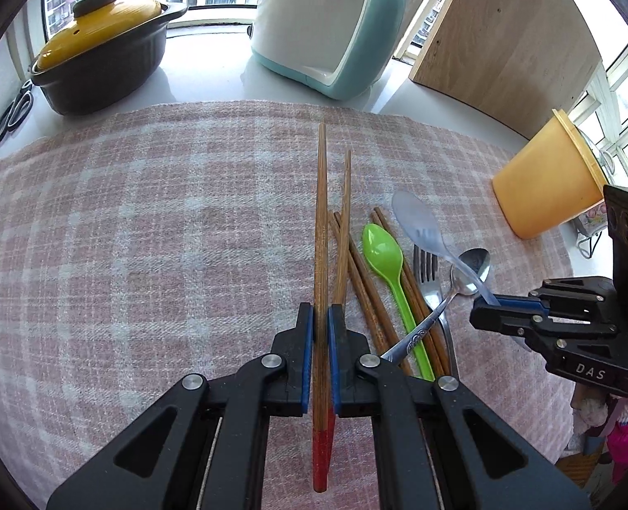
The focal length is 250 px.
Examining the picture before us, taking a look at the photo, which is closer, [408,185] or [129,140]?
[129,140]

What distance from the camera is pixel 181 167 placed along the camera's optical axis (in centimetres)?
15.5

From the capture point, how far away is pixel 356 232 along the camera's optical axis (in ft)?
0.57

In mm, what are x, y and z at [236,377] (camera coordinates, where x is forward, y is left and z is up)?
(71, 25, -39)

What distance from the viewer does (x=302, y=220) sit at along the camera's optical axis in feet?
0.54

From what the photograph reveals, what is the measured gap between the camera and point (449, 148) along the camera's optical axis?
0.26 metres

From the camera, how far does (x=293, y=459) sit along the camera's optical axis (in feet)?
0.36

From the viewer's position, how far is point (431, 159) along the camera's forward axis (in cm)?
23.0

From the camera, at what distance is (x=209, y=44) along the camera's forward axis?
0.23 meters

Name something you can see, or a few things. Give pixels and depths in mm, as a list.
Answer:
- checked cloth [152,233]: 134 mm
- steel spoon [480,258]: 184 mm
- green spoon [384,250]: 164 mm
- fork [426,267]: 178 mm

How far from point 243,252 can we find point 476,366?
7.83 inches

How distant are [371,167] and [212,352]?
0.595 feet

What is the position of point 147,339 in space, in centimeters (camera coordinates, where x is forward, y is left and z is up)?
(11.4, 9.2, -4.7)

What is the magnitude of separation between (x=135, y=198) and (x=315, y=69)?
19.4 cm

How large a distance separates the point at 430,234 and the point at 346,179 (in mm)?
81

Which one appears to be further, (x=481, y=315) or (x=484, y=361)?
(x=484, y=361)

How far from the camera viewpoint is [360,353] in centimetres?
8.8

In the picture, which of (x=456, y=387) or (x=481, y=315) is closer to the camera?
(x=456, y=387)
